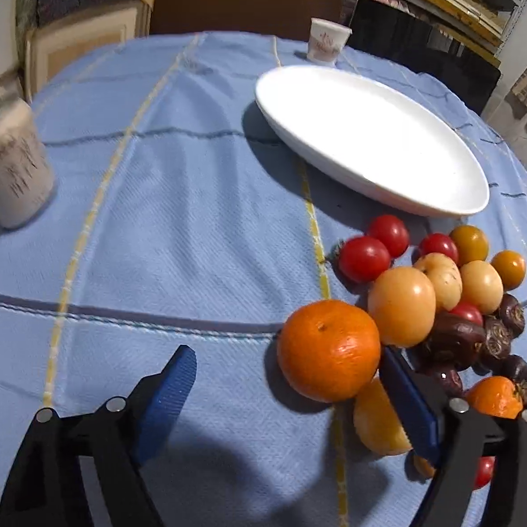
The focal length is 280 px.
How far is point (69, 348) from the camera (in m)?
0.11
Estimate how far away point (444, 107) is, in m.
0.42
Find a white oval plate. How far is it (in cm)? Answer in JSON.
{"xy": [357, 129], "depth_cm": 25.3}
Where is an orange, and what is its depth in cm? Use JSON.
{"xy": [328, 345], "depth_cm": 10.6}
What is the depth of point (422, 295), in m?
0.13
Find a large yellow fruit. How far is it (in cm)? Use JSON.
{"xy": [402, 297], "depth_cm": 12.7}
